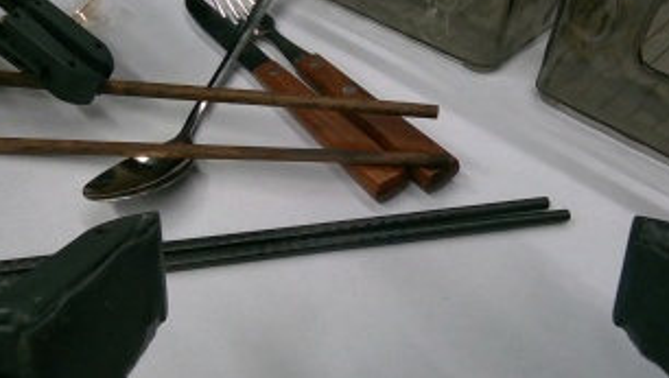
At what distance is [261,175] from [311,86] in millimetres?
55

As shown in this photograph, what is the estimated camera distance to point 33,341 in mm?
51

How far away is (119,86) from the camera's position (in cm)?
21.1

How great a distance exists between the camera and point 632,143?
0.184 m

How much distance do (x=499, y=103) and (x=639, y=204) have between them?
0.070 meters

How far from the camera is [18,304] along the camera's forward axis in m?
0.054

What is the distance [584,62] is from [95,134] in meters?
0.212

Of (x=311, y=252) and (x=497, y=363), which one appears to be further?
(x=311, y=252)

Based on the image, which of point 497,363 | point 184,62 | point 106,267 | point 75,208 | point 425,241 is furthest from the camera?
point 184,62

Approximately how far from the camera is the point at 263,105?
0.221 m

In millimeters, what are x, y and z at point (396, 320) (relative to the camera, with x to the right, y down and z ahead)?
(19, 41, 147)

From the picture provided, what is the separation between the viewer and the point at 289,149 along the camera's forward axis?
0.626 feet

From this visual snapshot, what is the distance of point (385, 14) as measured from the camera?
0.248 m

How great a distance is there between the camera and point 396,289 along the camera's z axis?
153 millimetres

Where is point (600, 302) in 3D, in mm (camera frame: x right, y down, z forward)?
(82, 35, 144)

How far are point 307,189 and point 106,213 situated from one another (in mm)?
80

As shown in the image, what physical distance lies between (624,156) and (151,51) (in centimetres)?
23.7

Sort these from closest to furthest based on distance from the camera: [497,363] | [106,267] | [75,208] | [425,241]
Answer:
1. [106,267]
2. [497,363]
3. [425,241]
4. [75,208]

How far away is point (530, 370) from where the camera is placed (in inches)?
5.23

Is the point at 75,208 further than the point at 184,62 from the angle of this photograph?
No

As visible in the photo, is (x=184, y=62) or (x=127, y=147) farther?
(x=184, y=62)

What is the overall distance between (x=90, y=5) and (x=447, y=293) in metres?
0.279

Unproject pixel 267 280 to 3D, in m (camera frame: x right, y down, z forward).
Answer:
(-0.022, 0.031, 0.160)
